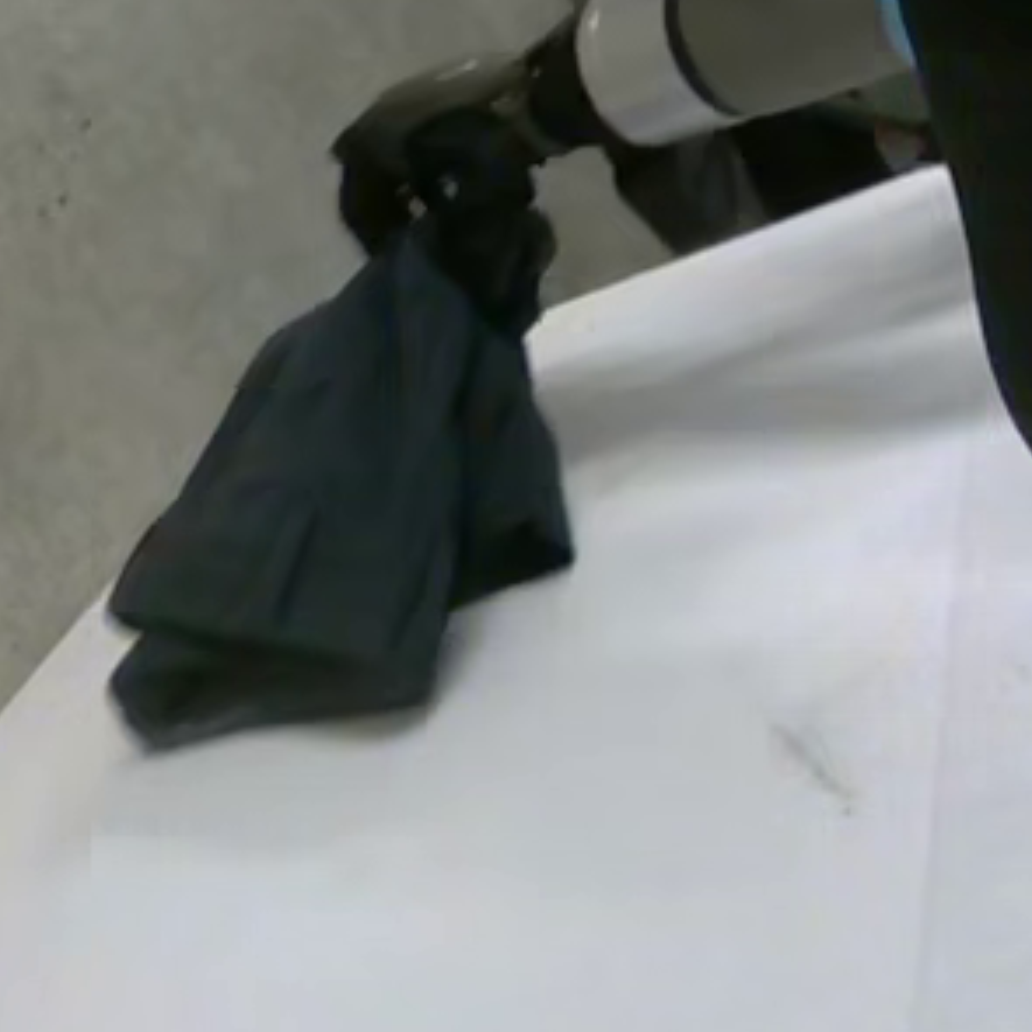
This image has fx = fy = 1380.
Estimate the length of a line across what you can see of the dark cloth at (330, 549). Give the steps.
Real size ≈ 25.3 cm
Endpoints: (154, 748), (524, 333)
Size in the image = √((524 - 154)² + (748 - 333)²) = 556 px
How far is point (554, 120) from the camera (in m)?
0.590
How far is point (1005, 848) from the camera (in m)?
0.321
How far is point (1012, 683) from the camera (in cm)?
36.5
